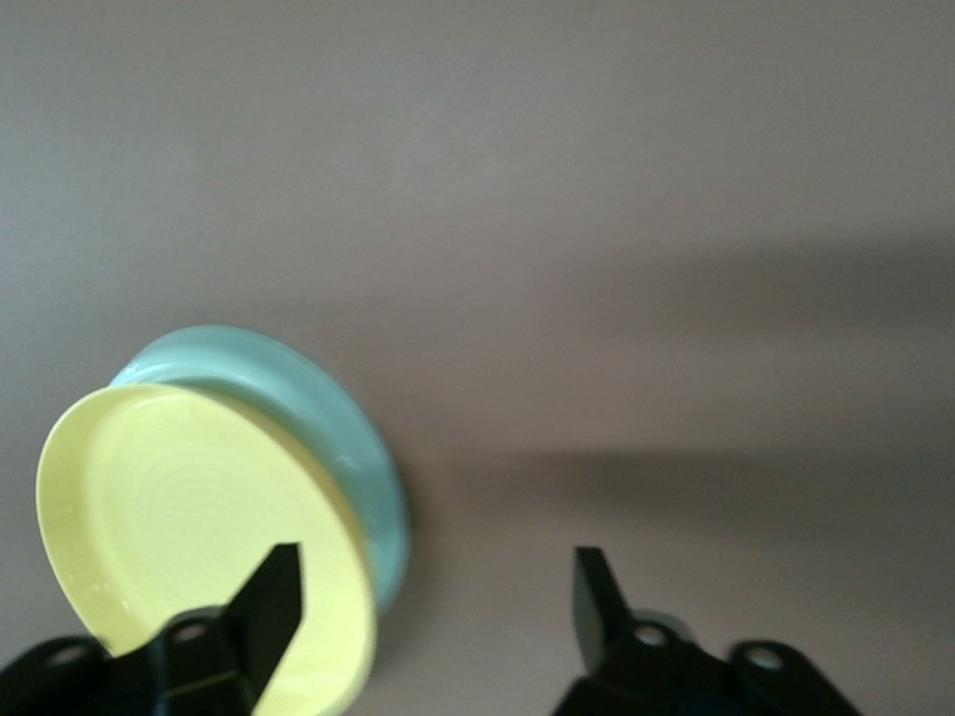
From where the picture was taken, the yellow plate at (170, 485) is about 28.8 cm away.
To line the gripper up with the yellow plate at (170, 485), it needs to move 14.4 cm left.
